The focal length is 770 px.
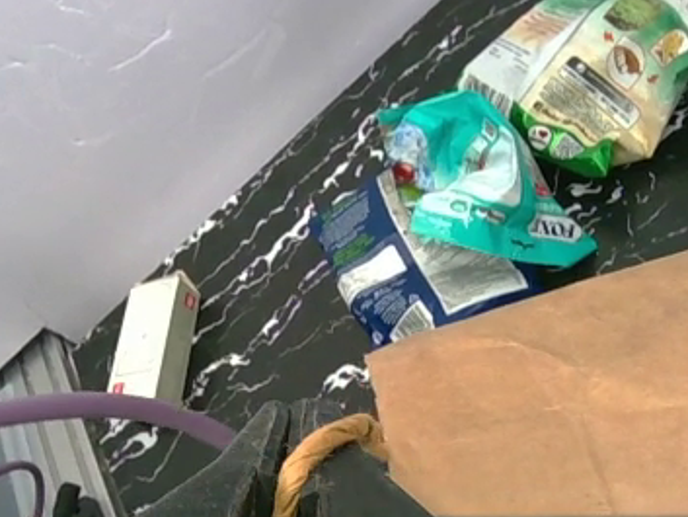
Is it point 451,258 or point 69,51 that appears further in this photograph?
point 69,51

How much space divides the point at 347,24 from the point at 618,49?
0.285 m

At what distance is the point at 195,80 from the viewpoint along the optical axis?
26.91 inches

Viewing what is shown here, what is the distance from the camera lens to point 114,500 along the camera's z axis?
0.606 m

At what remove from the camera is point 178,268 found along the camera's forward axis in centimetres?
71.5

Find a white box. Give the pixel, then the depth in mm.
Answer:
[154,336], 625 mm

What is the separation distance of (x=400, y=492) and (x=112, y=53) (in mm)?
612

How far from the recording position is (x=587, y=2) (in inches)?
21.78

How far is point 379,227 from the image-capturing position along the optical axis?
56.4 cm

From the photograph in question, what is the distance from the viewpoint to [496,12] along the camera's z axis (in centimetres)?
67.0

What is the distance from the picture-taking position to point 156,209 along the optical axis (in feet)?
2.410

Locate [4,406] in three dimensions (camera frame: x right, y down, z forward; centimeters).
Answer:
(-32.7, 14.3, 72.3)

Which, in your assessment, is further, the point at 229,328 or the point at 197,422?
the point at 229,328

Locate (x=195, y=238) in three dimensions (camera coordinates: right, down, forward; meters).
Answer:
(-0.139, -0.017, 0.723)

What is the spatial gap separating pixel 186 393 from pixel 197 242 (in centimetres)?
15.7

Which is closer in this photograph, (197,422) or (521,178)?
(521,178)

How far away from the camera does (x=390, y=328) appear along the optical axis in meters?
0.518

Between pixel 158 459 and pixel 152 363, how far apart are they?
77 millimetres
